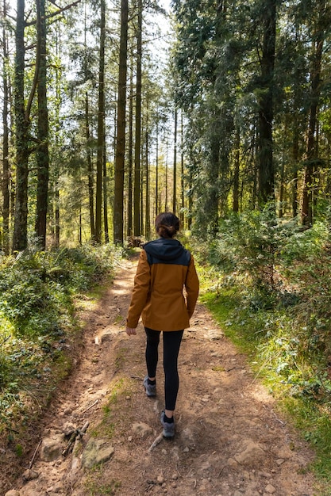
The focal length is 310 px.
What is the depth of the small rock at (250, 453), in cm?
282.8
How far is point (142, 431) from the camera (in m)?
3.21
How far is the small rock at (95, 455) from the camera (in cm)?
292.8
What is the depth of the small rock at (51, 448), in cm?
313.1
